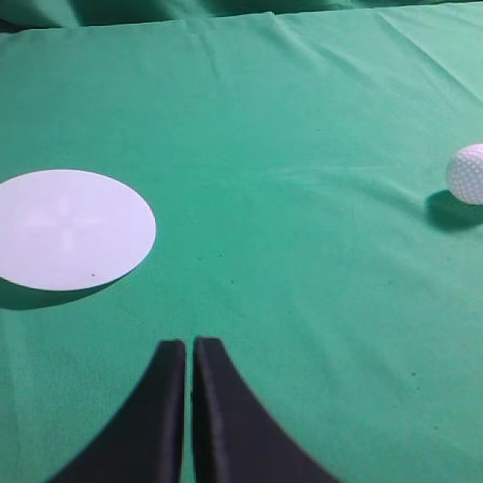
1. Suppose the image is mirrored across its vertical midline. Is the white round plate at <60, 229> then left or right of centre?
right
2. Which direction of camera yaw, left or right, would bring the white round plate at <60, 229> closer to the middle of the image?
left
